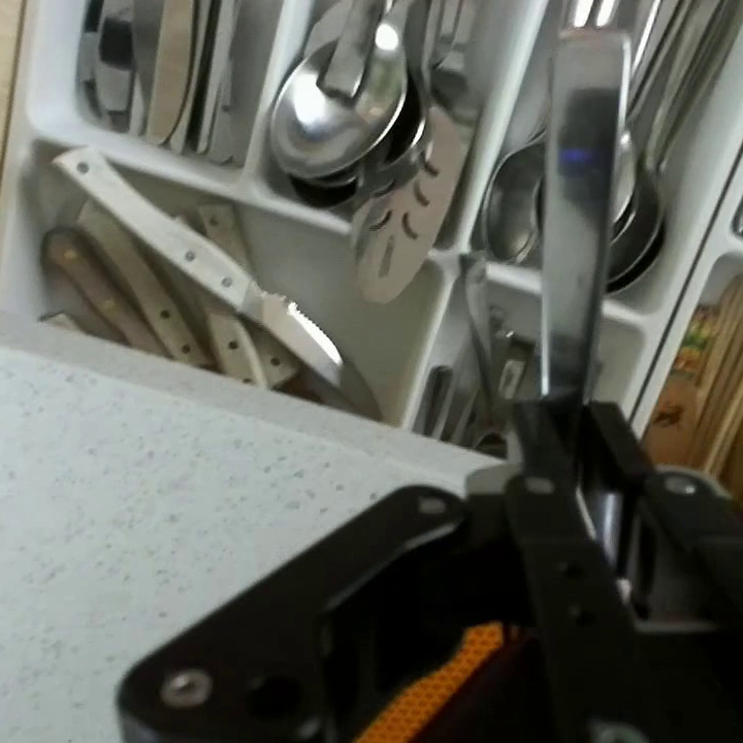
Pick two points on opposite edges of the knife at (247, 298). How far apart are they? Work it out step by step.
Real size ≈ 22.2 cm
Edge pixels: (77, 149), (380, 414)
Size in pixels = √((380 - 77)² + (414 - 149)²) = 403 px
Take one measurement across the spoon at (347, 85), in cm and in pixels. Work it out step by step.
Real size ≈ 5.8 cm
Edge pixels: (310, 52), (392, 125)
Size in pixels = √((392 - 310)² + (125 - 52)²) = 110 px
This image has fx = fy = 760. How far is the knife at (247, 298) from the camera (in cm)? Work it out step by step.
Depth = focal length · real size / size in pixels = 760 · 22.2 / 403 = 41.9 cm
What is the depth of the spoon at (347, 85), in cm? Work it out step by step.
Depth = focal length · real size / size in pixels = 760 · 5.8 / 110 = 40.1 cm
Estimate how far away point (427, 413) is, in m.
0.469
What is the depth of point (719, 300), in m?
0.446
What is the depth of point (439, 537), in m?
0.114
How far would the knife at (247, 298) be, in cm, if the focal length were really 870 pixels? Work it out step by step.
Depth = focal length · real size / size in pixels = 870 · 22.2 / 403 = 47.9 cm
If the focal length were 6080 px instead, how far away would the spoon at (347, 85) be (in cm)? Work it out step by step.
Depth = focal length · real size / size in pixels = 6080 · 5.8 / 110 = 320.6 cm
